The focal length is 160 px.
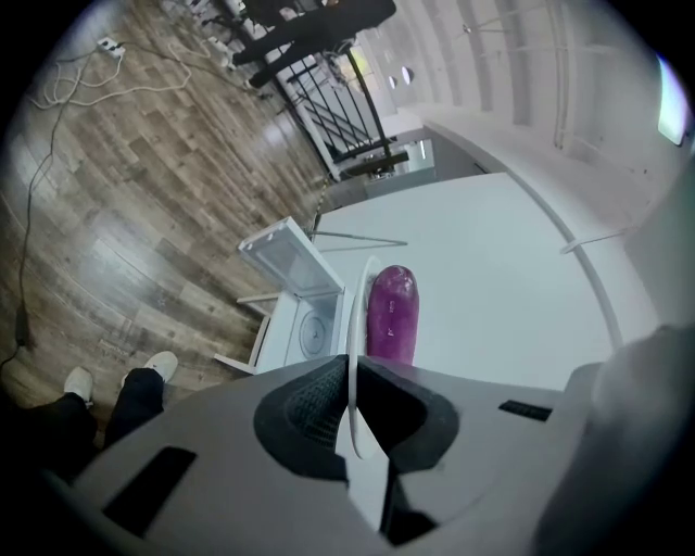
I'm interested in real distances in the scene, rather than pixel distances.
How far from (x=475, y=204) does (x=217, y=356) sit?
1.914 metres

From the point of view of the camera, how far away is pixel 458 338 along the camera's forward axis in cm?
65.7

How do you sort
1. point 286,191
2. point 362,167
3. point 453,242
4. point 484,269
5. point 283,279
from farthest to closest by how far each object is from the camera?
point 362,167, point 286,191, point 453,242, point 484,269, point 283,279

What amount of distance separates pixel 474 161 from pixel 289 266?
4.548m

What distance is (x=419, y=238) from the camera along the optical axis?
3.475 ft

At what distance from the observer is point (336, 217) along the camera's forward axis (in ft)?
5.262

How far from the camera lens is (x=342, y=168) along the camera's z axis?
2.529 m

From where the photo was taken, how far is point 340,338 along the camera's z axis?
21.66 inches

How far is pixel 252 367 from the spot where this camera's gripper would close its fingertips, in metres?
0.636

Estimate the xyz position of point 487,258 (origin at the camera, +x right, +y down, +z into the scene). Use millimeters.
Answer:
(800, -101, 785)

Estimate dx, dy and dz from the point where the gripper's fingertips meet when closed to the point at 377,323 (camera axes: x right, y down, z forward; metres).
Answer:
(0.014, -0.018, 0.012)

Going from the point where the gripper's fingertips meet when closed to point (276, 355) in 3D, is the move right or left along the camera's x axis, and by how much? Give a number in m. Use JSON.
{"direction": "left", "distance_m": 0.286}

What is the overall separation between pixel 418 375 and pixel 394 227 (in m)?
1.249

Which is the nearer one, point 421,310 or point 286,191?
point 421,310

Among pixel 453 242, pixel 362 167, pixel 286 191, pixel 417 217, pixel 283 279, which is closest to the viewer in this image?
pixel 283 279

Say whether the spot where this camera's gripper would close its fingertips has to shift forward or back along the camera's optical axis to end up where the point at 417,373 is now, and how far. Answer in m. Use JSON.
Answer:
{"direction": "back", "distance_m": 0.032}

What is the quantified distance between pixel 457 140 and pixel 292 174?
8.348ft

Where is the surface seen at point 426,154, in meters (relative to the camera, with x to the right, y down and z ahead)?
(2.132, -3.372, 3.678)

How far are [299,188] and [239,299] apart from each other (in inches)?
52.50

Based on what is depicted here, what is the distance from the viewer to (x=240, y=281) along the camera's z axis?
889 mm

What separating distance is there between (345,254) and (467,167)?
4104mm

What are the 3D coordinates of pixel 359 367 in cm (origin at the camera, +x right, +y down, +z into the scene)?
(0.7, 5.8, 9.5)

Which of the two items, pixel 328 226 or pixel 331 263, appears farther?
pixel 328 226

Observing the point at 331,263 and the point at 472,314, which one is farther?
the point at 331,263

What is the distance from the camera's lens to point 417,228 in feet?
3.651

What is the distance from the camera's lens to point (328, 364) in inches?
3.61

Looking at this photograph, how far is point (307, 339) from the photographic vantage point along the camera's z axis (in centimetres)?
69.6
